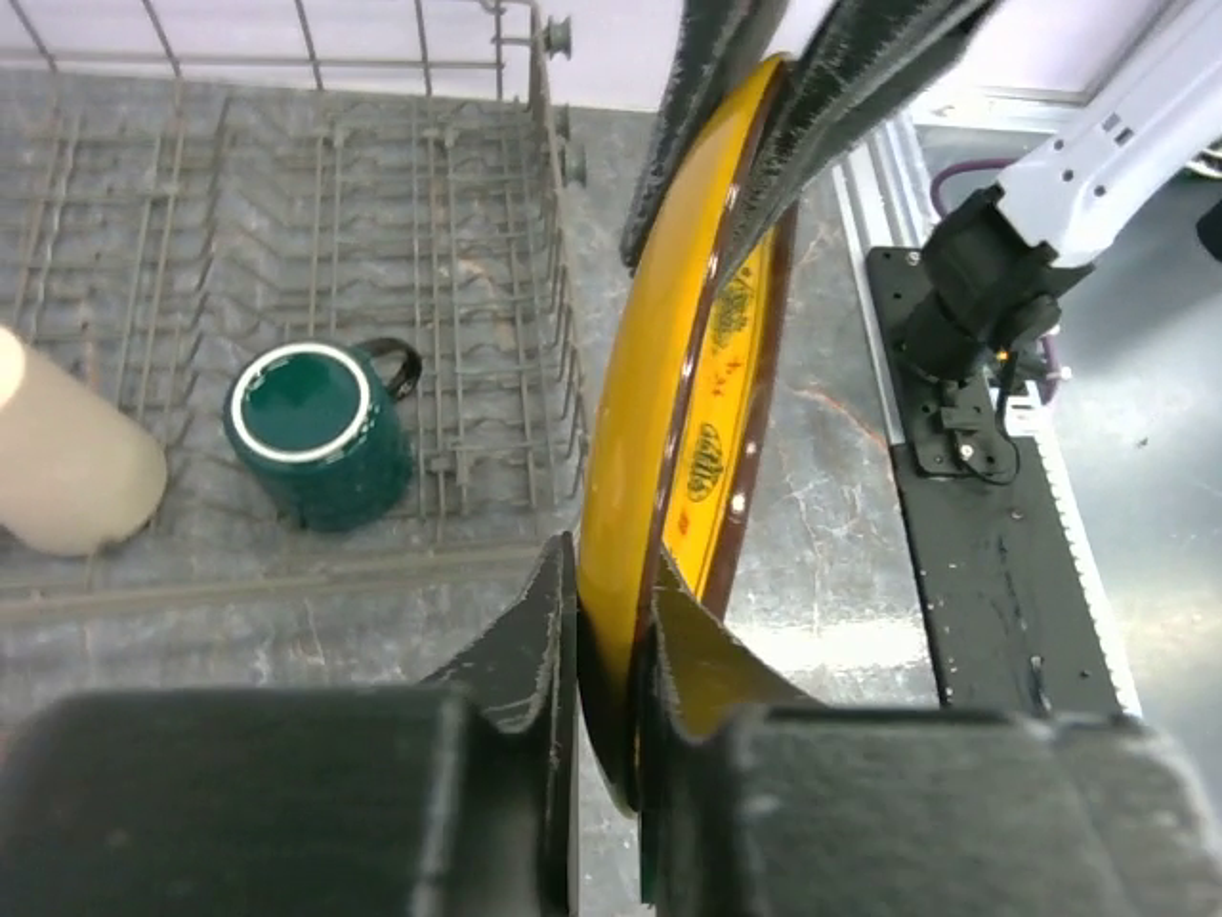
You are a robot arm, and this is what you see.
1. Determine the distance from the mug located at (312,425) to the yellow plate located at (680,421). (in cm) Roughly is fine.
33 centimetres
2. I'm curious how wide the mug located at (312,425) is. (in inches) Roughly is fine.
4 inches
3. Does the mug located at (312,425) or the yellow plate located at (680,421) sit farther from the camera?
the mug
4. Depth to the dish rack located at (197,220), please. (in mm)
537 millimetres
